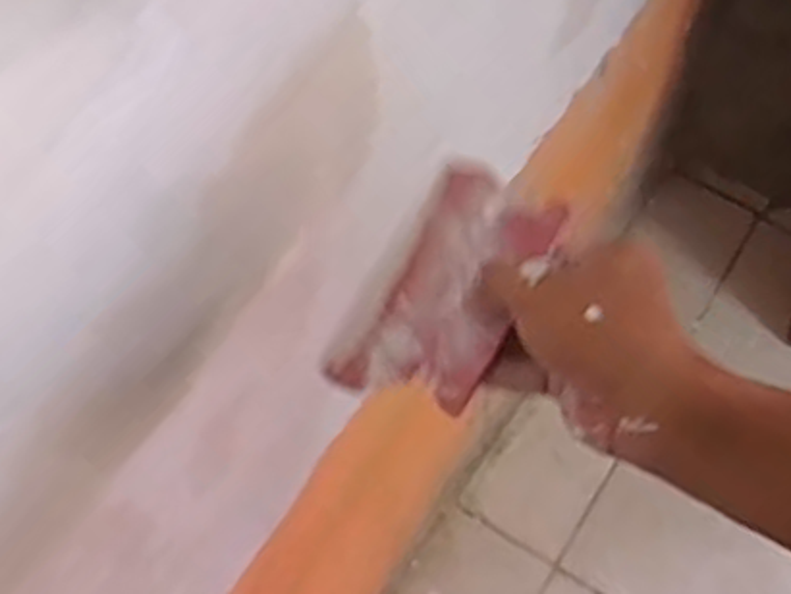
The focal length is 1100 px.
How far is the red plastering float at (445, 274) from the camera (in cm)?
51.4
